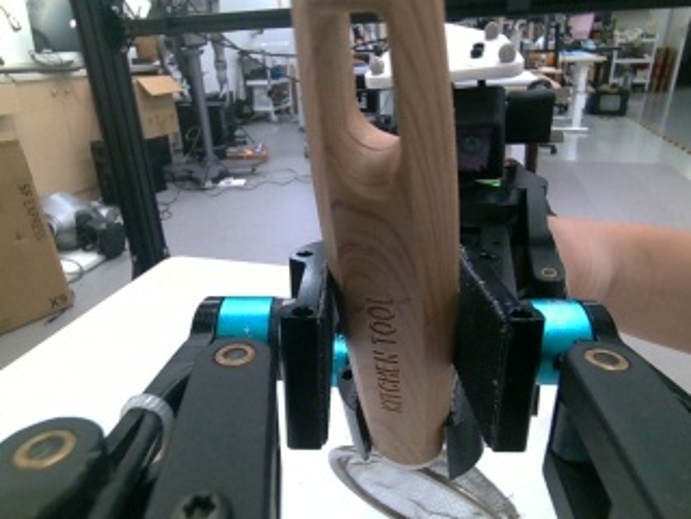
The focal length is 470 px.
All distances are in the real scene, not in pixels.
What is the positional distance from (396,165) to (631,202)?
10.167ft

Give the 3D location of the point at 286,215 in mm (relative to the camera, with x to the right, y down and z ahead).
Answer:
(-352, -262, 2788)

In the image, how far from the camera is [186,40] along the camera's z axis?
322.8cm

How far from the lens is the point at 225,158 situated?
380.4 centimetres

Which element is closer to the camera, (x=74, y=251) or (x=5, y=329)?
(x=5, y=329)

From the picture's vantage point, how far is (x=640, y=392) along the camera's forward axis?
6.3cm

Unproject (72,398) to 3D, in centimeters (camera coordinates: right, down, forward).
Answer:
(-24.9, 12.7, 42.5)

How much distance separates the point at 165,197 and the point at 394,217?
3.353 meters

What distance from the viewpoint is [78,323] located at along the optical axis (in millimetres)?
573

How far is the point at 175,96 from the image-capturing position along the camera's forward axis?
3.371m

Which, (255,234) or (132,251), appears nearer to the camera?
(132,251)

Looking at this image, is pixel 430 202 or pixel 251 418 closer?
pixel 251 418

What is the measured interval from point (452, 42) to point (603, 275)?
152mm

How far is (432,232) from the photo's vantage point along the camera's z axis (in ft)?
0.268

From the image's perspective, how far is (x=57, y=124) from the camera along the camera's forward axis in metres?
2.762

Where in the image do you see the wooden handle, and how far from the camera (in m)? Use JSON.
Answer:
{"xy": [396, 247], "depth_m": 0.083}

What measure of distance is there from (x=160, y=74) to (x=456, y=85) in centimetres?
341.4

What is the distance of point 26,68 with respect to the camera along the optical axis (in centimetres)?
267.0
